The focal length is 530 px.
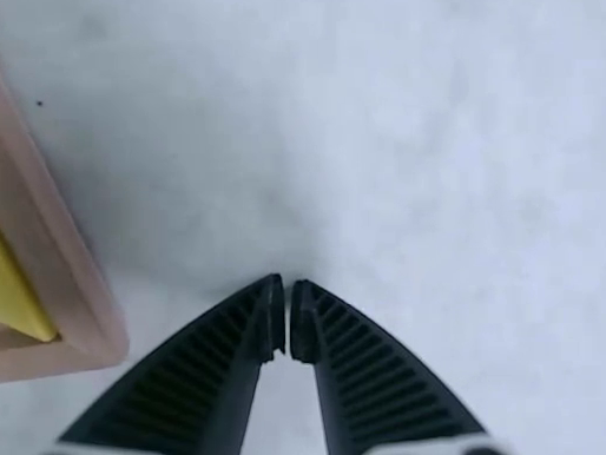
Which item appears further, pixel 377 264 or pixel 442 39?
pixel 377 264

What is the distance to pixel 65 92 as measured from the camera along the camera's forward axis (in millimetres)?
99

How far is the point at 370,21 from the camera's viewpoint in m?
0.093

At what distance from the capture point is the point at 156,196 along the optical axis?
0.110m

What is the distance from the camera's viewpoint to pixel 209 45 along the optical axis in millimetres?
94

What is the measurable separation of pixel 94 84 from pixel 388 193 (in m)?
0.060

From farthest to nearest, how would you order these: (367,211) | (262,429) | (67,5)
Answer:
(262,429)
(367,211)
(67,5)

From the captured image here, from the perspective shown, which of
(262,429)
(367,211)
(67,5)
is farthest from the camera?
(262,429)

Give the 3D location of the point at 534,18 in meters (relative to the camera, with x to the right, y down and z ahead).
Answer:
(0.040, -0.037, 0.093)

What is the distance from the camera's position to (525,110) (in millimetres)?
101

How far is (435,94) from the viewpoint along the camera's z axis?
0.327 feet

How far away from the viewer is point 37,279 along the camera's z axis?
0.358 ft

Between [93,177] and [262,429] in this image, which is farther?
[262,429]

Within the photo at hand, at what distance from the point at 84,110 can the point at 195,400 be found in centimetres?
5.7

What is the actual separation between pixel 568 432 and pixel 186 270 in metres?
0.111

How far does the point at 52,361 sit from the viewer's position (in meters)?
0.124

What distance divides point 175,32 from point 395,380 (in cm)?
7.1

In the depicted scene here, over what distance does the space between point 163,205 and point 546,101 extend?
78 millimetres

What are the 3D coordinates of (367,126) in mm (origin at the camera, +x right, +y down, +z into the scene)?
(13, -20, 103)

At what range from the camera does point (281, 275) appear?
12.0cm

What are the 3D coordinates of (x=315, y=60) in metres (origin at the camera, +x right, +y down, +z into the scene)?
(0.002, -0.030, 0.097)
